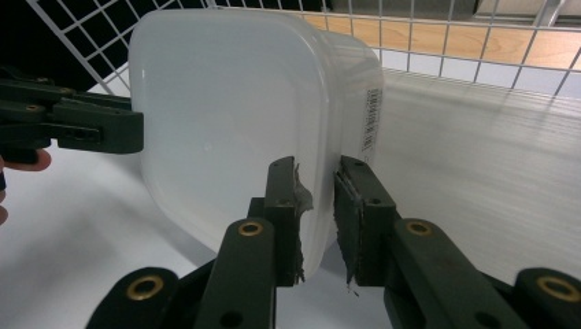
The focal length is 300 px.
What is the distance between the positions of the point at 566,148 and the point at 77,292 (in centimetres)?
33.7

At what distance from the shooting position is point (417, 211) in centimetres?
17.3

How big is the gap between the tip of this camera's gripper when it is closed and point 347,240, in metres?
0.03

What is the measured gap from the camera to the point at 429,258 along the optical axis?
0.06 meters

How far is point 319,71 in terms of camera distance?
0.10 metres

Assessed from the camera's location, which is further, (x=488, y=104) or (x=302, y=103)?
(x=488, y=104)

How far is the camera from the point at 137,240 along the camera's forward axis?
0.23 m

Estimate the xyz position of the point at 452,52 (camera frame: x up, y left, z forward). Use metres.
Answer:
(0.115, -0.168, 0.305)

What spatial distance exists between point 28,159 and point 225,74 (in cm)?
13.8

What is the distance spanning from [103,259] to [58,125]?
0.13 meters

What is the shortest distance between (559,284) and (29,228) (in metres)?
0.36

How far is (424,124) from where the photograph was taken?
21.1 centimetres

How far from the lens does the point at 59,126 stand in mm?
147

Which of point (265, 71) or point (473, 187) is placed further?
point (473, 187)

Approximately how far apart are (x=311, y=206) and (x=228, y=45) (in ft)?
0.26

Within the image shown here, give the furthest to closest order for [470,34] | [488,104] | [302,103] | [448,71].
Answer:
[470,34], [448,71], [488,104], [302,103]

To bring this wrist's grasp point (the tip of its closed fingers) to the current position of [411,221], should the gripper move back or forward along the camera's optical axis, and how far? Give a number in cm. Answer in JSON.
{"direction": "back", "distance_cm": 3.8}

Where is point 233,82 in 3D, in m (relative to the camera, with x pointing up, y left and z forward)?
(0.036, 0.025, 0.134)

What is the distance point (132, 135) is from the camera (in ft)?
0.53

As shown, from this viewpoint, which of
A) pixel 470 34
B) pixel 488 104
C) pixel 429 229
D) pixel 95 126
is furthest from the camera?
pixel 470 34

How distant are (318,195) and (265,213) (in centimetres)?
3.4

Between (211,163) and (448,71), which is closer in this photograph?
(211,163)

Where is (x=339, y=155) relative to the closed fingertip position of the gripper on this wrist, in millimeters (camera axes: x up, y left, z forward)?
(10, -9, -4)

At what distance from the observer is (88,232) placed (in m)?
0.25

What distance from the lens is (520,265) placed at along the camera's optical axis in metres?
0.14

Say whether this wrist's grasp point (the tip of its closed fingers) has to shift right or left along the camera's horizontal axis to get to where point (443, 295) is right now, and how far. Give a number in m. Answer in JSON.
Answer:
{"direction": "right", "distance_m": 0.018}

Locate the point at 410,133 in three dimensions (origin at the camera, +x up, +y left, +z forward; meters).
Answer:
(0.021, -0.085, 0.209)
